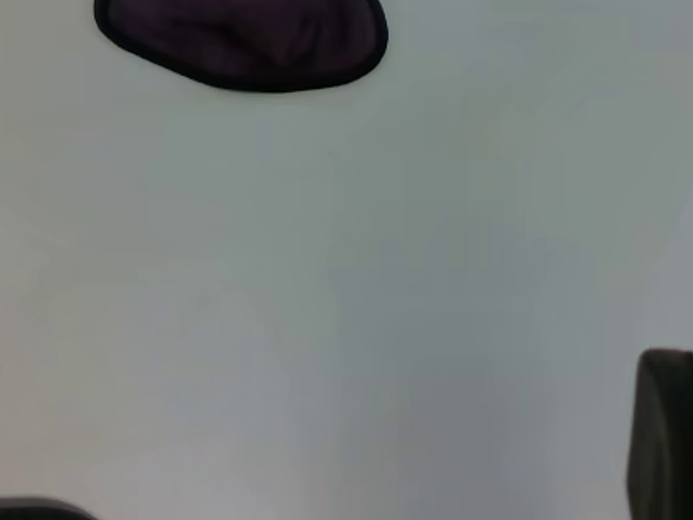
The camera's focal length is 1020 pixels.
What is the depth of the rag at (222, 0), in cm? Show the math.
Actual size ≈ 16.1 cm
Opposite edges: (95, 0), (377, 0)
Apparent size = 377 - 95 = 282 px
Distance from the camera = focal length * actual size / apparent size = 1020 * 16.1 / 282 = 58.2 cm
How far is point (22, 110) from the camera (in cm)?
54.7
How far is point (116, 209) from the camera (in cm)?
51.9
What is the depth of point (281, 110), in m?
0.557
